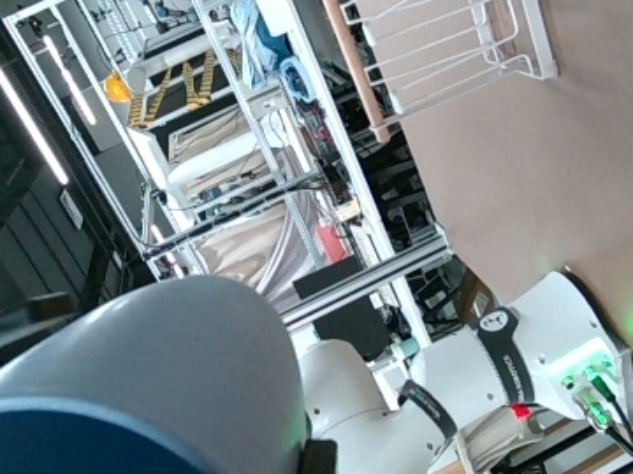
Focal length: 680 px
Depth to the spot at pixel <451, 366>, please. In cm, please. Roughly 91.9 centimeters.
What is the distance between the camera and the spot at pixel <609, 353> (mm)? The spot at pixel <609, 353> sits about 861 millimeters away.
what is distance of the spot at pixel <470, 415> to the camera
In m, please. The depth is 0.912 meters.
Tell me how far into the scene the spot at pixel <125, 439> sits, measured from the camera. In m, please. Depth: 0.183 meters.
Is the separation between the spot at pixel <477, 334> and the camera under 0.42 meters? no
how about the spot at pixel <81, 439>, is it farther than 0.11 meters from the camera yes
